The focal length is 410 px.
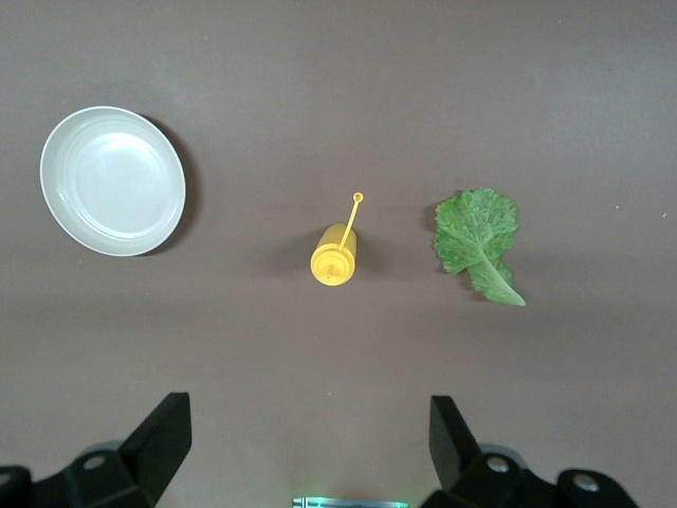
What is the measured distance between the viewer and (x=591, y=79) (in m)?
0.51

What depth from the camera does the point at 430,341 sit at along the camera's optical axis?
60.5cm

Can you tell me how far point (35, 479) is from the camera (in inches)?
27.30

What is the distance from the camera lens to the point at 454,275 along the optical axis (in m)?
0.58

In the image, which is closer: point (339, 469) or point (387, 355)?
point (387, 355)

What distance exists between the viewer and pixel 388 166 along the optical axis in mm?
548

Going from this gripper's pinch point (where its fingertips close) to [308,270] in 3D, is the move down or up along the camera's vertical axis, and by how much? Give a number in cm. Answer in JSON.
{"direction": "up", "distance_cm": 3.9}

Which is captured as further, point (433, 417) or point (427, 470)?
point (427, 470)

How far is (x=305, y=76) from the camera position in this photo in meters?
0.53

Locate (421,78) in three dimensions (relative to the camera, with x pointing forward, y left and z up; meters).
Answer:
(0.520, -0.102, 0.226)

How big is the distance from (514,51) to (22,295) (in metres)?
0.78

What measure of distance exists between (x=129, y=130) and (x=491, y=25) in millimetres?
484

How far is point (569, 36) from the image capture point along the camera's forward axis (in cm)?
50.2

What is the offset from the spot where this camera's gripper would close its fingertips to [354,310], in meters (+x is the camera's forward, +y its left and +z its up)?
(0.435, -0.031, -0.020)

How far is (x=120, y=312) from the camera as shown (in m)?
0.61

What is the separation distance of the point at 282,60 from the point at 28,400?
664mm

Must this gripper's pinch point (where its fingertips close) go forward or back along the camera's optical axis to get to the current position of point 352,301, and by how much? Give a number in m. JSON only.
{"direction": "forward", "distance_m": 0.431}

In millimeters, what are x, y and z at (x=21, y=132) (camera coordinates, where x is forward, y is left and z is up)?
(557, 439, 169)

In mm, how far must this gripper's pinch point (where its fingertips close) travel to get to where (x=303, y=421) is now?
526

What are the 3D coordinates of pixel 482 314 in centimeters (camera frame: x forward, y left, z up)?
(59.2, -20.5, -8.5)

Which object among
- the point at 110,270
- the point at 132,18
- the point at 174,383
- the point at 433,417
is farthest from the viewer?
the point at 174,383

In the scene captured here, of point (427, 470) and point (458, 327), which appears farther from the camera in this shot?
point (427, 470)

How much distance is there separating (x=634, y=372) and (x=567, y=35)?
0.48m

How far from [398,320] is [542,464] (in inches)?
13.37

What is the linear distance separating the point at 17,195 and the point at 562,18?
766 mm

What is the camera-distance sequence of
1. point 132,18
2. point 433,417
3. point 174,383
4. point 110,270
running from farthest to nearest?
point 174,383 → point 110,270 → point 132,18 → point 433,417

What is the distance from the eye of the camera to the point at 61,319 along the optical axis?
621 mm
